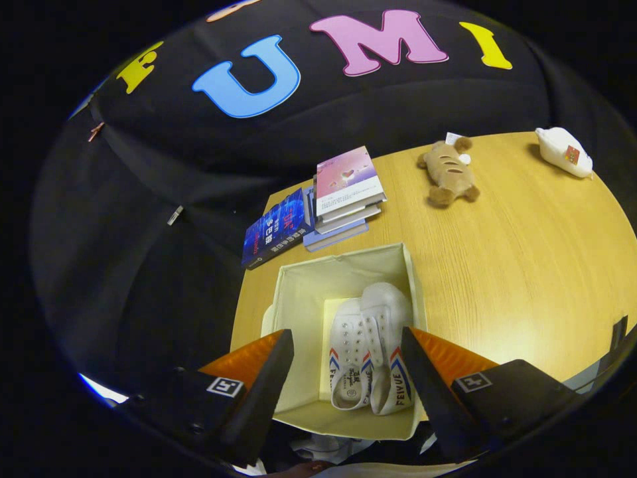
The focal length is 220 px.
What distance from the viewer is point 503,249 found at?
0.31 meters

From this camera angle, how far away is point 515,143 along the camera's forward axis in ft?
1.37

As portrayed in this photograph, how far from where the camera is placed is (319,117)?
61.5 centimetres

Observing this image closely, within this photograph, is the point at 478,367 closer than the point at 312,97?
Yes

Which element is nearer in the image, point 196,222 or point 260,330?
point 260,330

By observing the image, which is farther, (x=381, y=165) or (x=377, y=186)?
(x=381, y=165)

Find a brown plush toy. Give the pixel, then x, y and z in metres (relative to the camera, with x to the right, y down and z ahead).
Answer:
[449, 173], at (0.291, -0.176, 0.410)

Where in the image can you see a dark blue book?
(276, 230)

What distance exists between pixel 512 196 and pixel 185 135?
1.10 metres

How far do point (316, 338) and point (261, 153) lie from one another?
0.73 metres

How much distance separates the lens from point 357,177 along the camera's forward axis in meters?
0.50

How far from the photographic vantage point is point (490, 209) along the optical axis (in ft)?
1.21

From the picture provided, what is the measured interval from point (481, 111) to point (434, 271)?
2.254 ft

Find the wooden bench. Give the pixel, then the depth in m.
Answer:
(529,265), 0.256 m

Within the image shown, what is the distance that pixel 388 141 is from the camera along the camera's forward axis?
26.04 inches

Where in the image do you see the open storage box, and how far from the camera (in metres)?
(299, 292), 0.361 metres

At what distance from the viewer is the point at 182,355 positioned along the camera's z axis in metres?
0.63

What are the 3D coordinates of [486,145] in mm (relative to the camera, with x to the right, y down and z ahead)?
(523, -361, 486)

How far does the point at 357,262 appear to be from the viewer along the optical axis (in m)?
0.30

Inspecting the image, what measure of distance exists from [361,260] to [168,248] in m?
0.87

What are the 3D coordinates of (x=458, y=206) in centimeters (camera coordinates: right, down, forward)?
(31.8, -9.0, 42.1)
